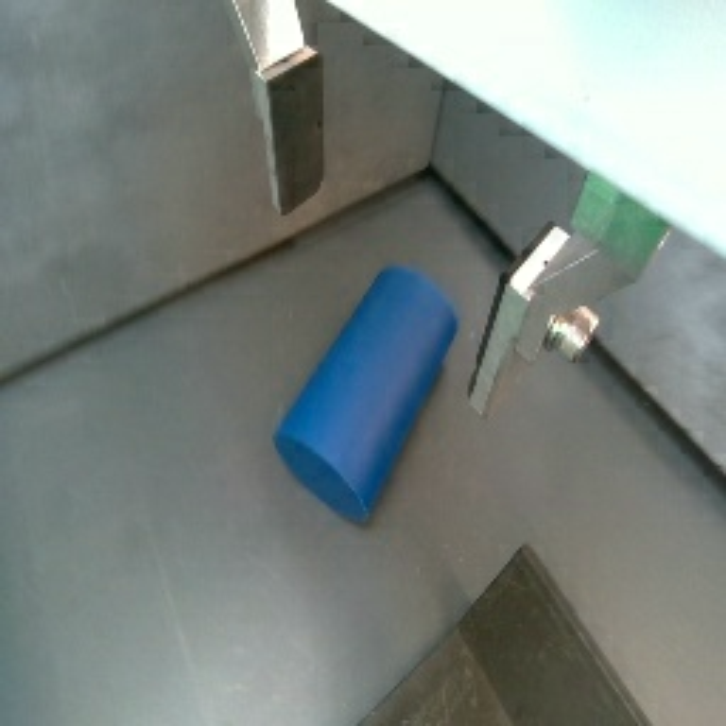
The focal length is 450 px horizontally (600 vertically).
(1) quick q: pixel (528, 290) farther from cam than pixel (228, 168)? Yes or no?
Solution: no
(2) Work out how far pixel (285, 109) is from the camera's viewpoint. Report lengths in inches. Tell me briefly.
Solution: That's 5.7 in.
(3) Say the depth of pixel (591, 511). Report lengths in inches. Tell me briefly.
Solution: Estimated at 8.7 in.
(4) Who is nearer to the camera, pixel (500, 302) or pixel (180, 43)? Tell me briefly.
Solution: I'd say pixel (500, 302).
(5) Using depth, how far is pixel (228, 168) from pixel (180, 43) (inches)? Tell me briefly.
Solution: Just about 2.3 in.
